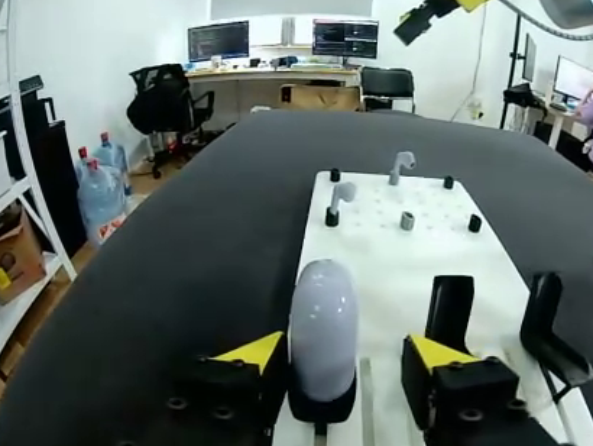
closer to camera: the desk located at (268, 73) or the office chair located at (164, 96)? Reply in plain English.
When the desk located at (268, 73) and the office chair located at (164, 96) are compared by distance to the camera, the closer is the office chair.
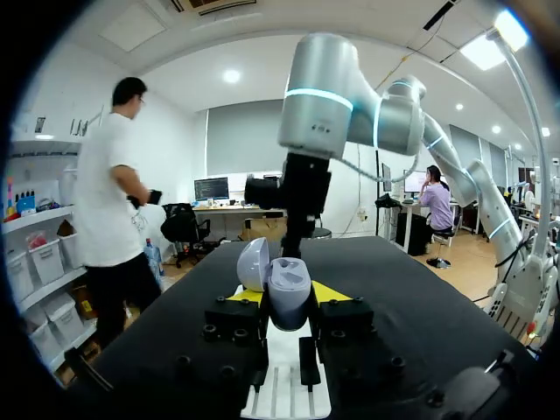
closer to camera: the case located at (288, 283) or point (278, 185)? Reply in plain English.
When the case located at (288, 283) and point (278, 185) are compared by distance to the camera, the closer is the case located at (288, 283).
